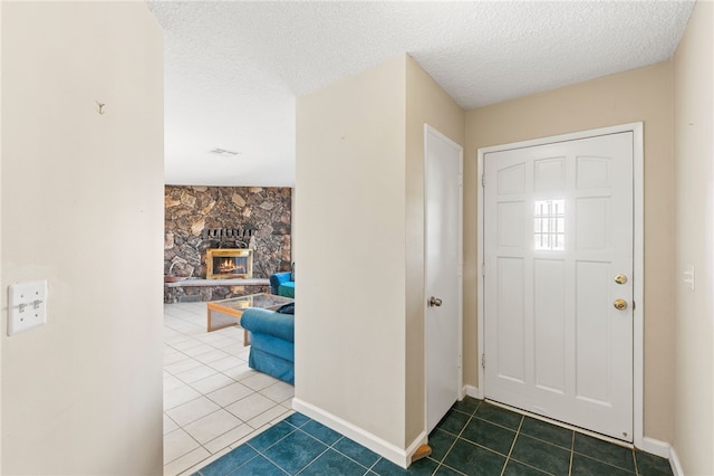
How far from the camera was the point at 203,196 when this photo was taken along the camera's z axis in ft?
23.2

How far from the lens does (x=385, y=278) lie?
1.99m

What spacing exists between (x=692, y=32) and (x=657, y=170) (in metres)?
0.75

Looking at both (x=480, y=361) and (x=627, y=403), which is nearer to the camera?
(x=627, y=403)

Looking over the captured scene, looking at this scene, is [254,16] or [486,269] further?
[486,269]

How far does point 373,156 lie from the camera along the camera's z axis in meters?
2.05

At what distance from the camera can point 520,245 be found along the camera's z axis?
2.47m

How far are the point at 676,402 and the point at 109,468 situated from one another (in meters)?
2.87

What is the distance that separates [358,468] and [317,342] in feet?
2.66

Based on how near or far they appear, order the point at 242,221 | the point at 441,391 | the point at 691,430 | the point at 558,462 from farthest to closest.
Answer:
1. the point at 242,221
2. the point at 441,391
3. the point at 558,462
4. the point at 691,430

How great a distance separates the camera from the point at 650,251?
2.01 metres

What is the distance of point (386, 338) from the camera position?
6.53ft

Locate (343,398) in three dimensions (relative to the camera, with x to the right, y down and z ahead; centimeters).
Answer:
(-10, 110, 221)

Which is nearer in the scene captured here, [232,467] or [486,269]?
[232,467]

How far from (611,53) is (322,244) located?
213 centimetres

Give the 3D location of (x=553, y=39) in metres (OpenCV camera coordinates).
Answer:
(1.09, -1.09, 1.77)

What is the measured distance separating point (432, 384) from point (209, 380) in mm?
2117

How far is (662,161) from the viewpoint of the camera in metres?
1.98

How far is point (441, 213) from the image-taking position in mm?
2355

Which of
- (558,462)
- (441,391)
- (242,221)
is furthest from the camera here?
(242,221)

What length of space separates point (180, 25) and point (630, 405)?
348 cm

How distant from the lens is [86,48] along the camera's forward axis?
1.08 m

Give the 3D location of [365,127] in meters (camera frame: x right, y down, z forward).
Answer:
(0.05, -0.71, 2.08)
